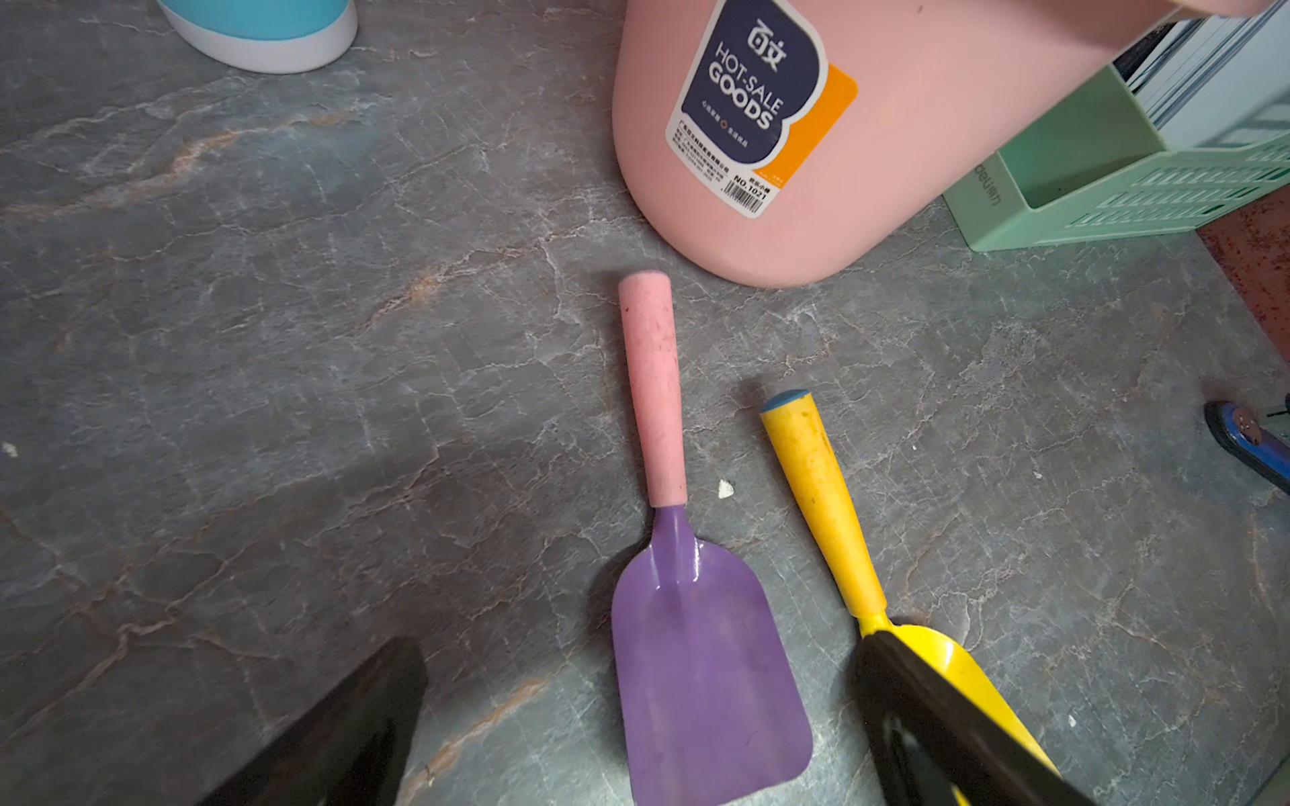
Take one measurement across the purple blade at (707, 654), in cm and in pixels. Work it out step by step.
Real size ≈ 6.9 cm
Opposite edges: (616, 665), (782, 645)
Size in pixels = √((782 − 616)² + (665 − 645)²) = 167 px
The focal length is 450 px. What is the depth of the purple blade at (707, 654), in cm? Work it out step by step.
Depth = focal length × real size ÷ size in pixels = 450 × 6.9 ÷ 167 = 18.6 cm
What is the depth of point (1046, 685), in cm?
23.9
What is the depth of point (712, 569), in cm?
20.1
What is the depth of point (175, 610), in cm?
15.2
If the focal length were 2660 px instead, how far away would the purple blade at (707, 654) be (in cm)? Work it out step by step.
Depth = focal length × real size ÷ size in pixels = 2660 × 6.9 ÷ 167 = 109.9 cm
